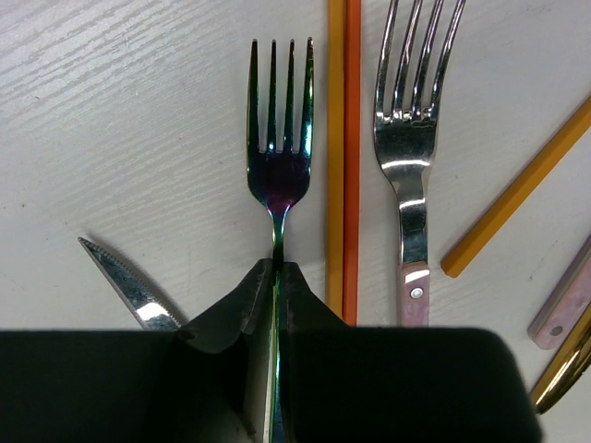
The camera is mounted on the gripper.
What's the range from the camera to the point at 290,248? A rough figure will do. approximately 6 in
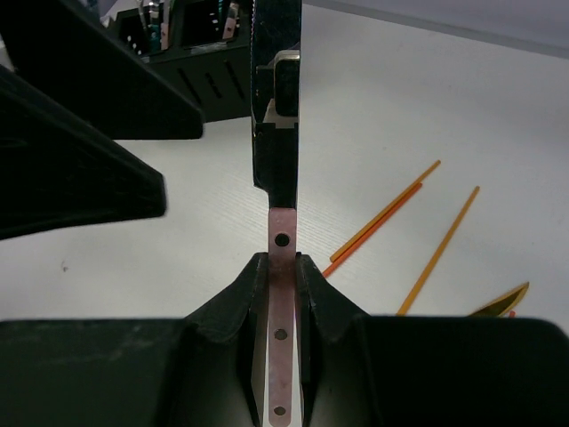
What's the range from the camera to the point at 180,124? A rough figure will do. approximately 6 in
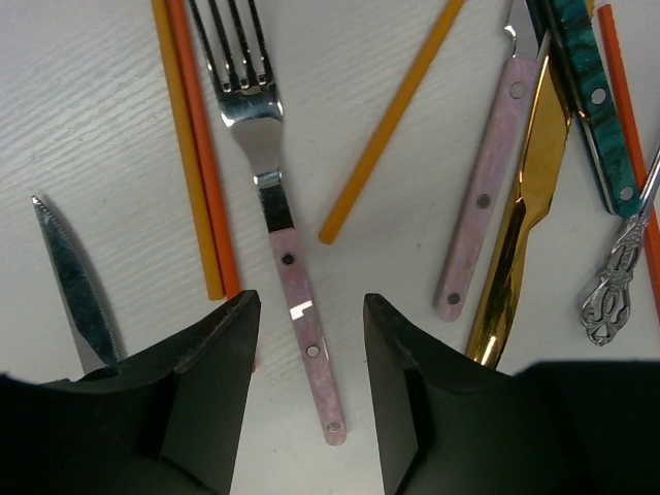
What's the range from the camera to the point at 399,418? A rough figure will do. approximately 3 in
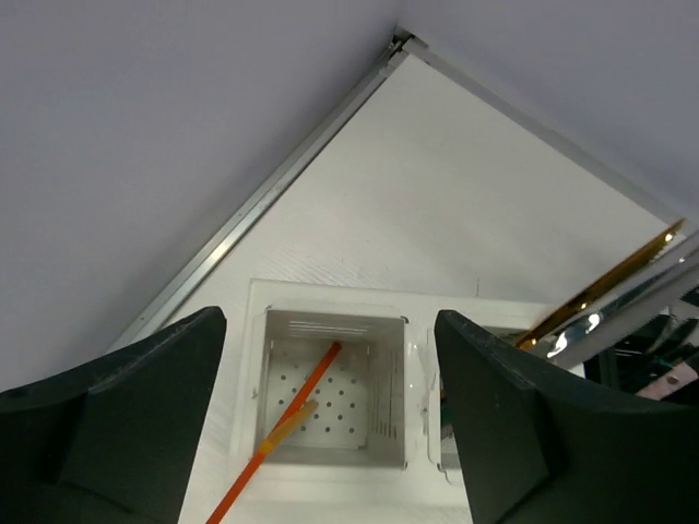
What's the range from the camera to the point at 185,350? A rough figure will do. approximately 5 in
